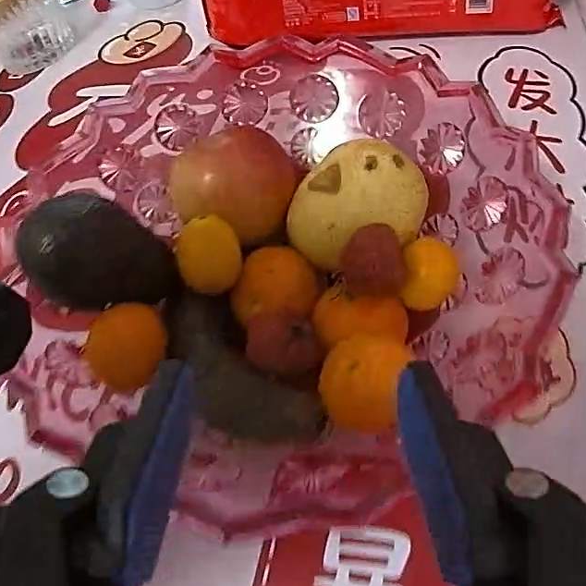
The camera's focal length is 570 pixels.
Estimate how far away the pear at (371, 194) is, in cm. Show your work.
Real size ~ 7.0 cm
Edge pixels: (286, 226), (422, 175)
Size in the image = sqrt((422 - 286)**2 + (226 - 175)**2) = 145 px
Distance from the camera = focal length * real size / size in the image = 570 * 7.0 / 145 = 27.5 cm
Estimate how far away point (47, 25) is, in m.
0.453
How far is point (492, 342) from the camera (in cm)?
22.3
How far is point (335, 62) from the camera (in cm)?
32.4
